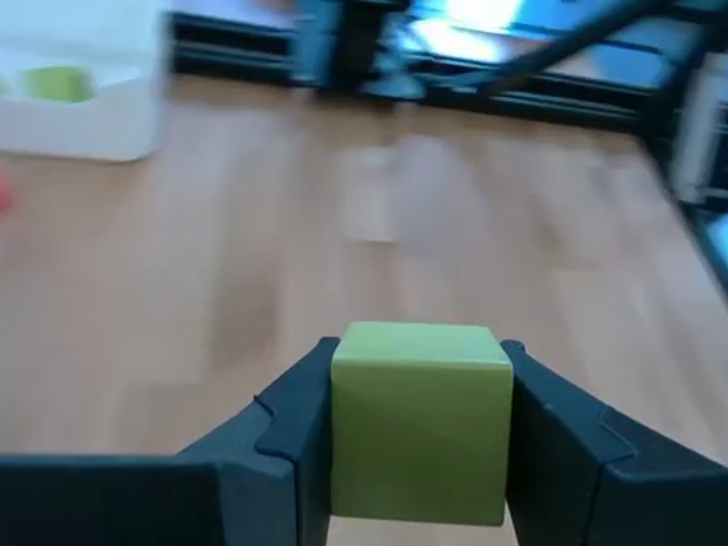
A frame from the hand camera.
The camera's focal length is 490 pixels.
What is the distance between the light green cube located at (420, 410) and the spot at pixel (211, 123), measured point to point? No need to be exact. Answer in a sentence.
Between the light green cube located at (420, 410) and the spot at pixel (211, 123), the distance is 45 centimeters.

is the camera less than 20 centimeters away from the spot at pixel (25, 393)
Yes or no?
no

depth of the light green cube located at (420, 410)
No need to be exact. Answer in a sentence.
From the viewpoint of this photo, the light green cube located at (420, 410) is 9 centimeters away.

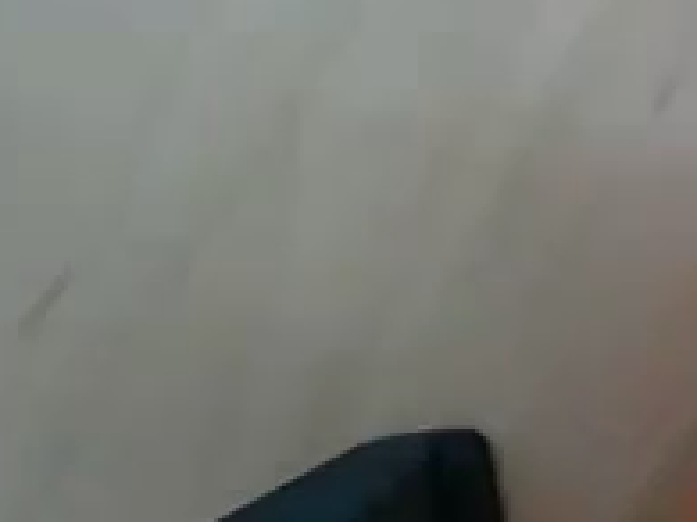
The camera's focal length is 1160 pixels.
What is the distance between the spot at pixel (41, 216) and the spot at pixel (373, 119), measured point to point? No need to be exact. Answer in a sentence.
Between the spot at pixel (41, 216) and the spot at pixel (373, 119), the distance is 3 centimeters.

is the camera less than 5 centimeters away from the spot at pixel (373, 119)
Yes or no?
no

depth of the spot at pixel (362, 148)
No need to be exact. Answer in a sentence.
From the viewpoint of this photo, the spot at pixel (362, 148) is 11 centimeters away.

